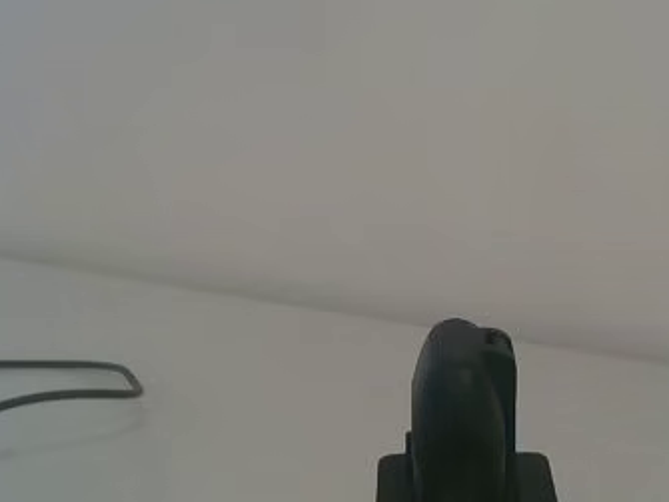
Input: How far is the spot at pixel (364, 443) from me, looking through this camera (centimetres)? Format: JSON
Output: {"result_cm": 48.4}
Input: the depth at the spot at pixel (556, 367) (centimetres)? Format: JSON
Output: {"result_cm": 55.7}
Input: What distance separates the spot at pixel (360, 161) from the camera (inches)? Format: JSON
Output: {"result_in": 24.2}
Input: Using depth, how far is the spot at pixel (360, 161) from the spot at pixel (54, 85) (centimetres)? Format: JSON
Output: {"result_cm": 27.2}
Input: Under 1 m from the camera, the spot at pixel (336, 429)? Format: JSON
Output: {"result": true}
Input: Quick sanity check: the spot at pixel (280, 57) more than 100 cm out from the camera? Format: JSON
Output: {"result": false}
